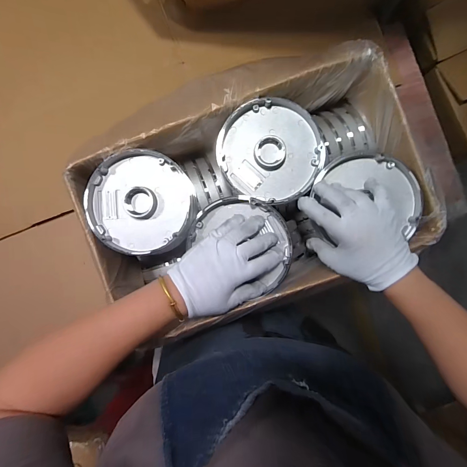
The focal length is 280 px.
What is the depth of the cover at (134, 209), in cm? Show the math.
Endpoints: (83, 203), (197, 203)
Real size ≈ 15.3 cm
Apparent size = 197 - 83 = 114 px
Depth = focal length * real size / apparent size = 280 * 15.3 / 114 = 37.6 cm
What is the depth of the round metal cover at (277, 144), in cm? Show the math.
Endpoints: (215, 150), (325, 150)
Real size ≈ 15.2 cm
Apparent size = 325 - 215 = 110 px
Depth = focal length * real size / apparent size = 280 * 15.2 / 110 = 38.7 cm
